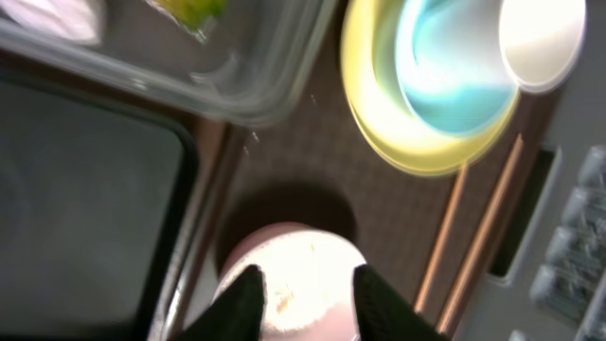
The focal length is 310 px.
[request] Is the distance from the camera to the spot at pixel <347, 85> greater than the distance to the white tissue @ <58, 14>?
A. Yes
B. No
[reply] A.
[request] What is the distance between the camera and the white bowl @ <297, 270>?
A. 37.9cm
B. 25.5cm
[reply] B.
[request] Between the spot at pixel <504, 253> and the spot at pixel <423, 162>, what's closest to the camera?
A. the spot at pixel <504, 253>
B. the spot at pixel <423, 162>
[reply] B.
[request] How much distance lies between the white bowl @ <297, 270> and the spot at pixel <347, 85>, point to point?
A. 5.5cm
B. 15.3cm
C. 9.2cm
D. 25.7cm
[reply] B.
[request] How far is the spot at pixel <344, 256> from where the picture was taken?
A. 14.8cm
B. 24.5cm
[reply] B.
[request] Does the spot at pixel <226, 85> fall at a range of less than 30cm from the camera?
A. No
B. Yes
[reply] B.
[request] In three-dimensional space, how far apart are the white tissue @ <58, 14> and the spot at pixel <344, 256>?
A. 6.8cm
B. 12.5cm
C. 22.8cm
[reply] C.
